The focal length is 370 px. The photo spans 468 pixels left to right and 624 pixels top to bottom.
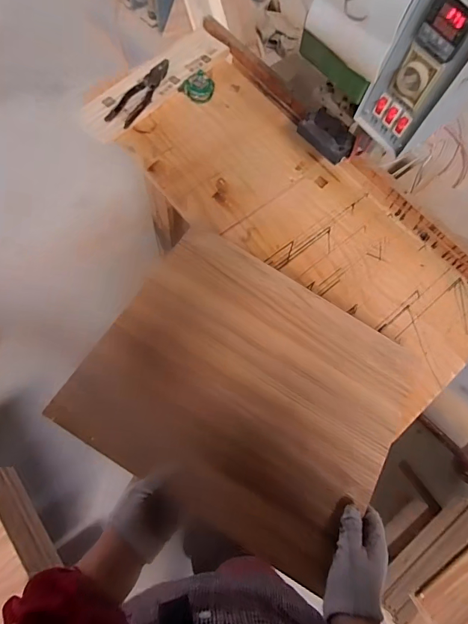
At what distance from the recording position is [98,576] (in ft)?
1.275

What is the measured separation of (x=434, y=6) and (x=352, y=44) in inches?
3.77

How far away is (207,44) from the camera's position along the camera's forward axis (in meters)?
0.802

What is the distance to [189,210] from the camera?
2.188ft

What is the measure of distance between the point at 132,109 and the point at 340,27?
1.410ft

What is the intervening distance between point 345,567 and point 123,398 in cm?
32.7

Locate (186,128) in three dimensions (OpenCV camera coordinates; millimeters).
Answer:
(-96, -367, 747)

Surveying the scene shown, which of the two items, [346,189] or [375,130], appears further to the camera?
[346,189]

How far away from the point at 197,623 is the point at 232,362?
288 millimetres

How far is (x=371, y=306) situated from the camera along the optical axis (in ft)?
2.103

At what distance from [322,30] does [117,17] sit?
1576 mm

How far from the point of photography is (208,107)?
30.35 inches

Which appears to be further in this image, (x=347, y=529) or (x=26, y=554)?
(x=26, y=554)

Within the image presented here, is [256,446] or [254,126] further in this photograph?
[254,126]

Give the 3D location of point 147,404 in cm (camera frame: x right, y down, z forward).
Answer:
(-11.3, 12.1, 48.8)

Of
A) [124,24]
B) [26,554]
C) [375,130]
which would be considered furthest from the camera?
[124,24]

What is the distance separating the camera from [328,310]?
56.6cm

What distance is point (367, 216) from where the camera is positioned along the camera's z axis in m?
0.707

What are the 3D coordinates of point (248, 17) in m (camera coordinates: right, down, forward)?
(0.055, -1.155, 1.460)

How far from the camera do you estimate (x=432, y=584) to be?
85.9cm

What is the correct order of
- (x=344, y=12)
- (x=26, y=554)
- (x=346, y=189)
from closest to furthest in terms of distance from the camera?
(x=344, y=12)
(x=346, y=189)
(x=26, y=554)

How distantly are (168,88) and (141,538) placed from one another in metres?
0.789

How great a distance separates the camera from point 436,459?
4.210 feet
